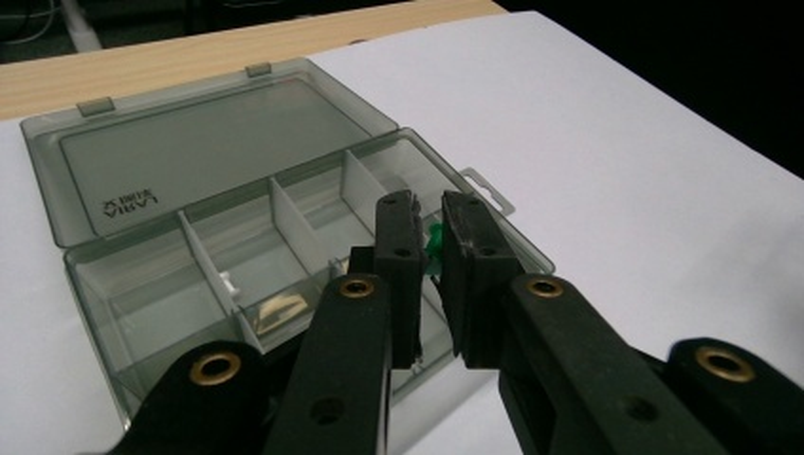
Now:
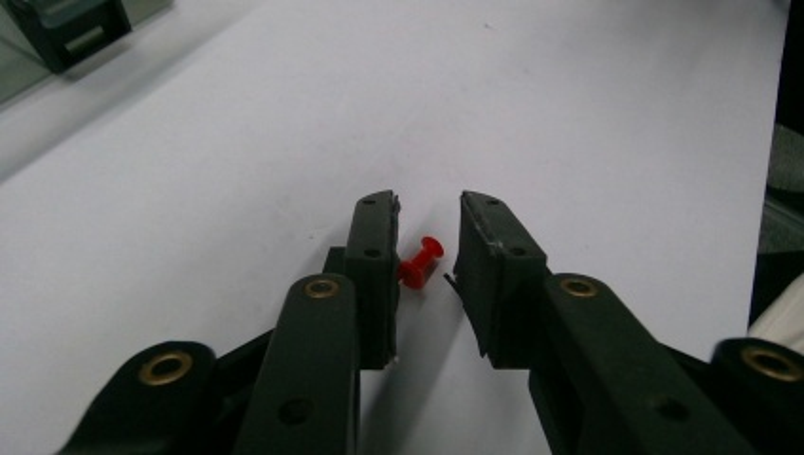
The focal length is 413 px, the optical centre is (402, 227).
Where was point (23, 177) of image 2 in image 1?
[454, 417]
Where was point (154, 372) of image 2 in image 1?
on the gripper
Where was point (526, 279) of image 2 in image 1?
on the gripper
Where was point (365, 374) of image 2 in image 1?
on the gripper
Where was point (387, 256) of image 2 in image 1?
on the gripper
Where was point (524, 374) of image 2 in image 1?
on the gripper
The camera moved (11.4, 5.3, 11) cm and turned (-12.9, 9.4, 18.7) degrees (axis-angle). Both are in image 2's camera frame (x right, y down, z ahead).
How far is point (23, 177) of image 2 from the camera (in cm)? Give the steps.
In image 1: (454, 417)
Lens distortion: small
With the camera's turn undone = (454, 417) rotated by (12.9, -9.4, -18.7) degrees = (425, 299)
Parallax in x = 425 - 23 = 402 px
Pixels from centre = 425 - 402 = 23 px
Depth = (focal length * move right - pixels from centre * move ahead) / parallax = (413 * 11.4 - 23 * 11) / 402 = (4708.2 - 253) / 402 = 4455.2 / 402 = 11.1 cm
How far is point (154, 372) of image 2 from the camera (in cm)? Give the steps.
In image 1: it moves with the camera, so can't triangulate
Depth by eye ≈ 5.5 cm
